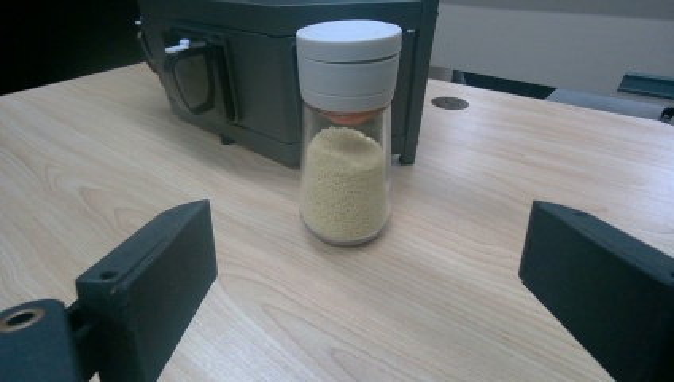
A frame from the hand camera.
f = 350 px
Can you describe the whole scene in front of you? A clear jar with a pale grey-white lid stands on a light wood-grain table, partly filled with yellowish granules. Behind it is a large dark case with latches on its side. Two dark gripper fingers reach in from the left and right.
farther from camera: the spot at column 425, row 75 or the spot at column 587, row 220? the spot at column 425, row 75
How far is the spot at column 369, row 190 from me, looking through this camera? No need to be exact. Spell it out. two hundred thirty-seven millimetres
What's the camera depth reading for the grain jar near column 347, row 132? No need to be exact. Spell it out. two hundred fourteen millimetres
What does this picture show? It shows a lidded clear container of yellowish granules on a wood-grain table, with a dark case behind it and gripper fingers on either side.
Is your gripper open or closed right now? My gripper is open.
